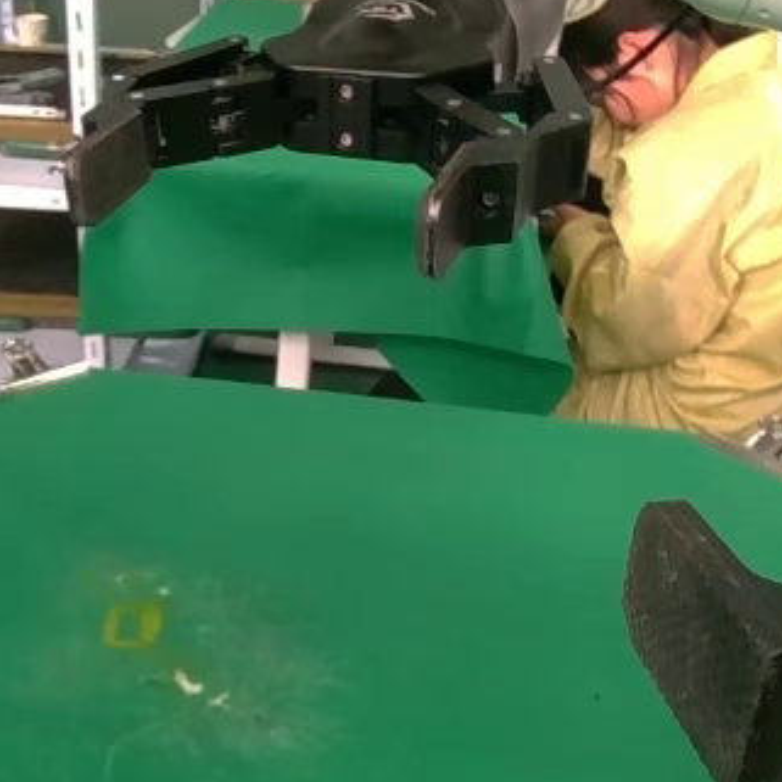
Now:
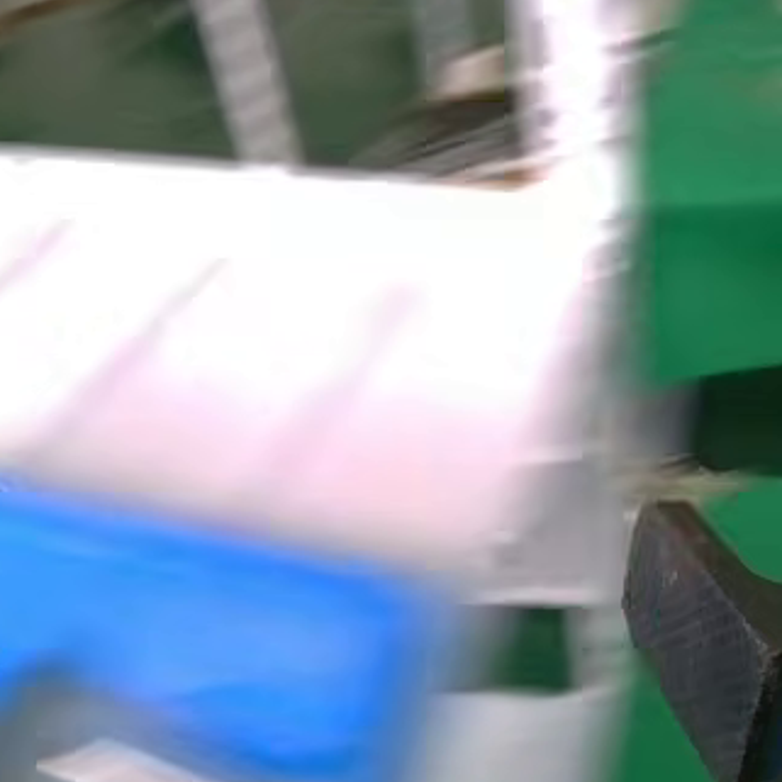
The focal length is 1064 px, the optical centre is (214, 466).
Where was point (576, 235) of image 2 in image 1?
out of view
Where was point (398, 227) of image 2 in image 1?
out of view
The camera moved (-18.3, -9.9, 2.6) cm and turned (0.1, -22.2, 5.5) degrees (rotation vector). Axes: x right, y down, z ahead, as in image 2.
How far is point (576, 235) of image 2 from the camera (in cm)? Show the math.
Same point in image 1: out of view, so can't triangulate
Estimated depth: about 58.5 cm
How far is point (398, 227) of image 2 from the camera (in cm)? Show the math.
Same point in image 1: out of view, so can't triangulate
Estimated depth: about 61.7 cm
